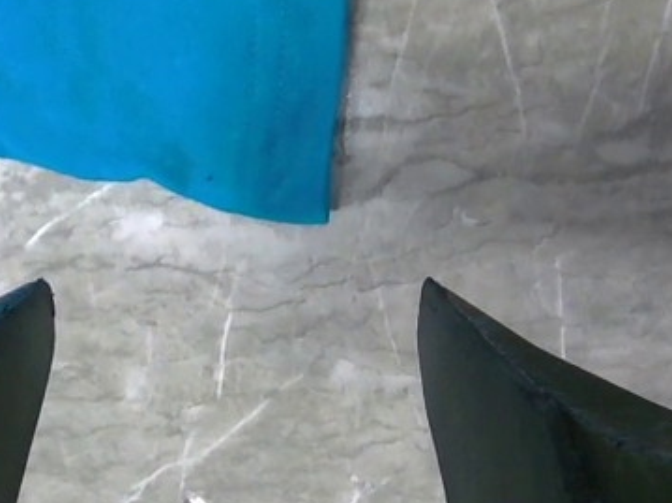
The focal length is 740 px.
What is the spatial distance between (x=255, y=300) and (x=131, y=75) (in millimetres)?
68

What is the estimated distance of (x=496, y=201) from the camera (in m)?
0.174

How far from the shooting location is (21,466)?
0.413 ft

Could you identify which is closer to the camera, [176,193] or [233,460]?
[176,193]

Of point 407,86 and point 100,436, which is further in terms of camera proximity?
point 100,436

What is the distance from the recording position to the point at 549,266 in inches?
7.06

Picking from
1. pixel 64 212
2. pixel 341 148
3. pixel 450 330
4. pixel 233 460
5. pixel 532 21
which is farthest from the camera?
pixel 233 460

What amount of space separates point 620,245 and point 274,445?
0.375ft

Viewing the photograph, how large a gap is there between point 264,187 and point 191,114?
2.5 centimetres

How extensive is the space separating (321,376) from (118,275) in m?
0.064

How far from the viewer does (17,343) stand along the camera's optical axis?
12.3 centimetres

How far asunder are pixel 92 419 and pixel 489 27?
17.1 cm

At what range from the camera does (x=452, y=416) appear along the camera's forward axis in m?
0.126

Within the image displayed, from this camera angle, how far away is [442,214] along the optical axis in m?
0.178

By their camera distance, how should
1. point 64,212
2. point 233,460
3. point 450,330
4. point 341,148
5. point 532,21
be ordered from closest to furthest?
point 450,330 < point 532,21 < point 341,148 < point 64,212 < point 233,460

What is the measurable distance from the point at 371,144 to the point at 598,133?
0.049 metres

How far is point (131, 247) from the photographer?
200 millimetres

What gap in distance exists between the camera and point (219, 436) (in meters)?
0.228

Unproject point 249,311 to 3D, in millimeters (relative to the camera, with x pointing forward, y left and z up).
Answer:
(202, 24, -16)

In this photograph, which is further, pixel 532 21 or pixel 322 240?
pixel 322 240

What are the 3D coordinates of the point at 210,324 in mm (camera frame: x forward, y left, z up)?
(207, 36, -21)

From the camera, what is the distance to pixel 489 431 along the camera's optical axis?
0.106 metres

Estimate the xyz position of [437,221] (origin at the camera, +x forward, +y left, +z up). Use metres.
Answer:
(0.179, -0.024, 0.007)
